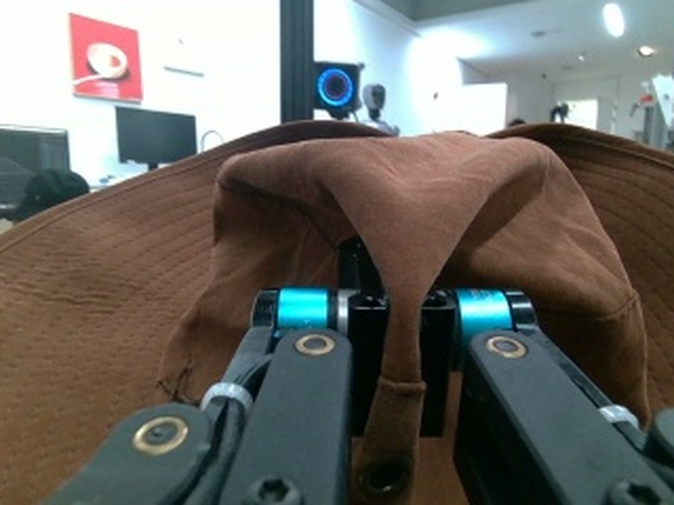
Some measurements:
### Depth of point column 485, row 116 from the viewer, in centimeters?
526.7 centimeters

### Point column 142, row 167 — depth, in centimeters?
334.2 centimeters

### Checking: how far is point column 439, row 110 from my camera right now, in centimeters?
549.2 centimeters

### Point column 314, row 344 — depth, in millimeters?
75 millimeters

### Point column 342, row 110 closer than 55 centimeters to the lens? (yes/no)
No

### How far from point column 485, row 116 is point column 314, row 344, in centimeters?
569.5 centimeters

